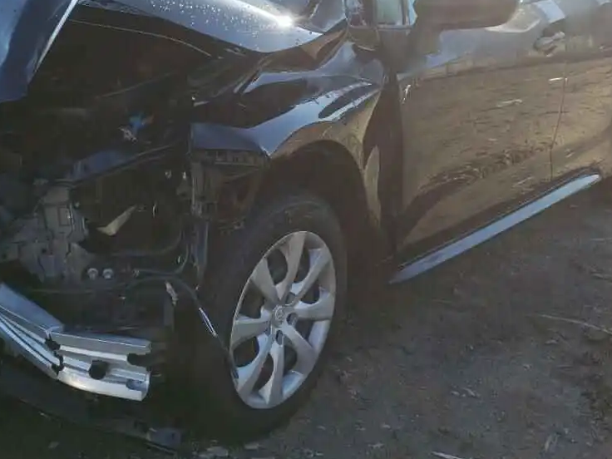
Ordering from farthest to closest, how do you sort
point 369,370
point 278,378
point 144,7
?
point 369,370 > point 278,378 > point 144,7

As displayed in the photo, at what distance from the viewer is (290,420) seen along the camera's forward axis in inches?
115

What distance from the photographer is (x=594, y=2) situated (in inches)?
169

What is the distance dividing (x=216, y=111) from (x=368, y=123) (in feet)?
2.16

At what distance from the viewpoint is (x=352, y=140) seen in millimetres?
2781

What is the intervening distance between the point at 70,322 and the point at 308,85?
102 centimetres

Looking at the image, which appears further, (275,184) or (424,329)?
(424,329)

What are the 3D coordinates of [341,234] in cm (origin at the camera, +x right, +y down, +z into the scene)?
(12, 1, 292)

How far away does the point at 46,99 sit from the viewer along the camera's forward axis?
7.85ft

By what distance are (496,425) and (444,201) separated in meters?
0.88

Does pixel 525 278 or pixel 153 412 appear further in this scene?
pixel 525 278

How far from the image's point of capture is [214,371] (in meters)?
2.48

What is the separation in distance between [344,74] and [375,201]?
19.0 inches

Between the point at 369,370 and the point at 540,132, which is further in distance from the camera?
the point at 540,132

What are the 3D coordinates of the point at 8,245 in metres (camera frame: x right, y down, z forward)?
(-0.84, 0.05, 2.33)

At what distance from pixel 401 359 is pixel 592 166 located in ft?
6.35

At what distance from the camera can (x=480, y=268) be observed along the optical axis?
4.31 m

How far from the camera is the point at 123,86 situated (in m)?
2.47

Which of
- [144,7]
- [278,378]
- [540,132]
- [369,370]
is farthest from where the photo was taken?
[540,132]

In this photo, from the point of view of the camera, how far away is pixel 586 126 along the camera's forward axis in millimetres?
4411

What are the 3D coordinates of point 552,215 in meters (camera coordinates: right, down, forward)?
(1.45, -0.09, 5.13)

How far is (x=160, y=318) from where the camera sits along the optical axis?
2304mm

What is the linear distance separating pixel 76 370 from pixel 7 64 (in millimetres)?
821
